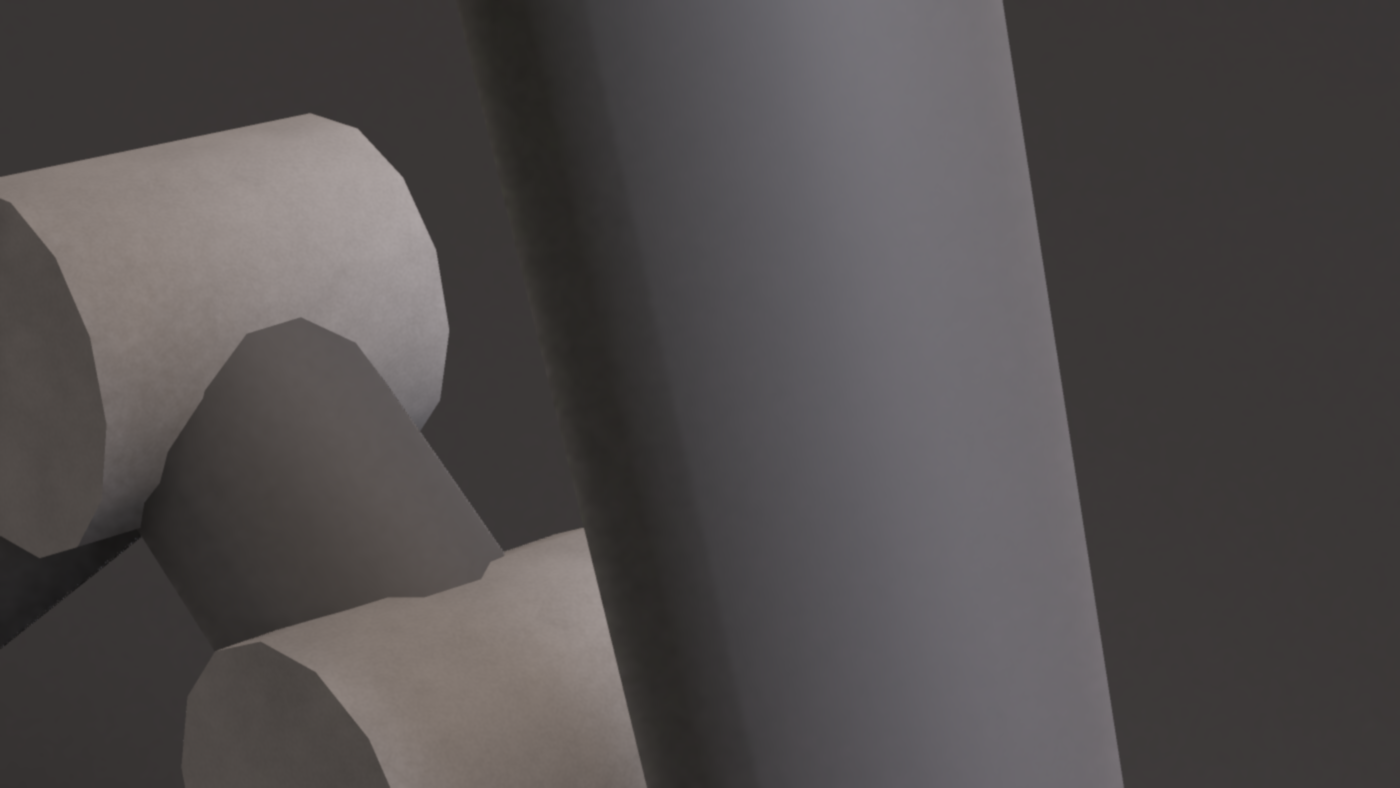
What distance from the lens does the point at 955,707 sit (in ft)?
1.433

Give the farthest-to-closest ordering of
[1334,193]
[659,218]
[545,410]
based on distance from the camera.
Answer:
[1334,193] → [545,410] → [659,218]

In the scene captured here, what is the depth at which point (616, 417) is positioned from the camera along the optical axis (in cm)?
42.5

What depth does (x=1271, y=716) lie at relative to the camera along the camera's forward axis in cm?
104.3

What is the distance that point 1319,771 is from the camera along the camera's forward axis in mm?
1002

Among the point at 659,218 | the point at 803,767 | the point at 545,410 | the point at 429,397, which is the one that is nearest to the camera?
the point at 659,218

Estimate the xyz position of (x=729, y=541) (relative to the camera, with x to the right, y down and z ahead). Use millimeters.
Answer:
(4, 22, 424)

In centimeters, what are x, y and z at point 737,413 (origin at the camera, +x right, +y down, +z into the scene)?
(0.5, 0.3, 41.3)

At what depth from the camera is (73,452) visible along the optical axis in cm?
62.4

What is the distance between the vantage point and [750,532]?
0.422m

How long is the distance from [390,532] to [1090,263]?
999 millimetres

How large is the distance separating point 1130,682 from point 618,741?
1.673 feet

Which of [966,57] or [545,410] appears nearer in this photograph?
[966,57]

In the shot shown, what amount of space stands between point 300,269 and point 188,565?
71 millimetres

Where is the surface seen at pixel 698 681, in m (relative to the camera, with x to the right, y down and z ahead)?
(0.000, 0.045, 0.442)

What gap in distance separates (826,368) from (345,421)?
0.238 meters

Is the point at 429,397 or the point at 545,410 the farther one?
the point at 545,410

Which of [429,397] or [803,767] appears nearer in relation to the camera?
[803,767]

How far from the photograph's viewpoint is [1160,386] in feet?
4.520

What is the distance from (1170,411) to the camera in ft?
4.413

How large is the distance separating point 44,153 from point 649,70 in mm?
1453

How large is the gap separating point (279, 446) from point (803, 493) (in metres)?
0.229

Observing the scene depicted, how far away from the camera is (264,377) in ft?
2.058
